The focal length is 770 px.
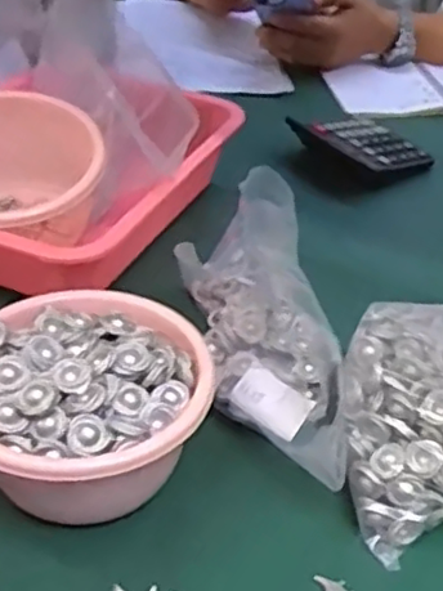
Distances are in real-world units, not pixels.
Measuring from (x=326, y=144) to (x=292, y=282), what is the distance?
11.12 inches

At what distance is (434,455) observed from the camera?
17.58 inches

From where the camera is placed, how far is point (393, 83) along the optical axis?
0.987 metres

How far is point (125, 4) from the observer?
3.555 feet

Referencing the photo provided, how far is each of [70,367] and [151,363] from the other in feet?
0.153

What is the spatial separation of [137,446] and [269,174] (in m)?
0.204

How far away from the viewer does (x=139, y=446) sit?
1.369ft

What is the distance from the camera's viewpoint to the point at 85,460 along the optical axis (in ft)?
1.335

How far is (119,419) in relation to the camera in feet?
1.416

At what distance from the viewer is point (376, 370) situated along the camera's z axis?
1.524ft

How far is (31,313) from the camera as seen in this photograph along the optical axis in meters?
0.497

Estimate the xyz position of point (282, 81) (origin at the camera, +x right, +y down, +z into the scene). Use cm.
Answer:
(7.9, -26.7, 98.3)

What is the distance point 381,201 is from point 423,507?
1.416 ft

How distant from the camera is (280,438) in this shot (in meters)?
0.517

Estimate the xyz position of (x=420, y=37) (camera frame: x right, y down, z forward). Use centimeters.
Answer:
(25.6, -32.9, 98.6)

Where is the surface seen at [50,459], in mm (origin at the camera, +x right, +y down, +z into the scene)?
(-87, 85, 410)
